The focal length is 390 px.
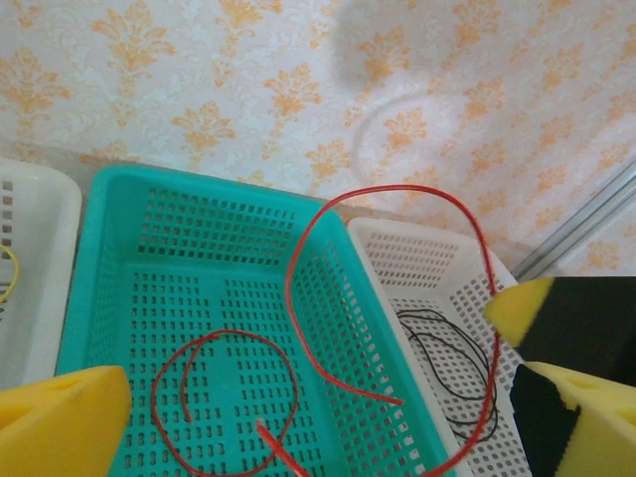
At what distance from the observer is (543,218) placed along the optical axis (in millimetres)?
650

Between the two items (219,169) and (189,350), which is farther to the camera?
(219,169)

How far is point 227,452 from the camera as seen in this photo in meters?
0.33

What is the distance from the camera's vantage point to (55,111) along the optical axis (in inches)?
13.10

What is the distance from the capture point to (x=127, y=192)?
0.37m

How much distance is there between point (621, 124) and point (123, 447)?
0.70 m

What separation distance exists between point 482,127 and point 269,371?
1.239ft

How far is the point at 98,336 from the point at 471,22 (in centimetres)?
43.0

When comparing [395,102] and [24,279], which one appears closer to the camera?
[24,279]

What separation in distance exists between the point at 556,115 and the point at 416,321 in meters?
0.32

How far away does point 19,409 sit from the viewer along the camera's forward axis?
0.235 ft

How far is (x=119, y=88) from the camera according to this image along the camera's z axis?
1.095 feet

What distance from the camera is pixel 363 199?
50.7cm

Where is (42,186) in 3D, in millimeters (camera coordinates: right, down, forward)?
(-226, -44, 323)

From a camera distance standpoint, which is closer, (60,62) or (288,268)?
(60,62)

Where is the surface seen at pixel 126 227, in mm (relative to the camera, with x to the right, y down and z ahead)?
(-187, -12, 390)

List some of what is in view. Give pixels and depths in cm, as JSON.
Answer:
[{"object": "patterned wall", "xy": [199, 79], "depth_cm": 34.7}]

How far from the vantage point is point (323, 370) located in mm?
406
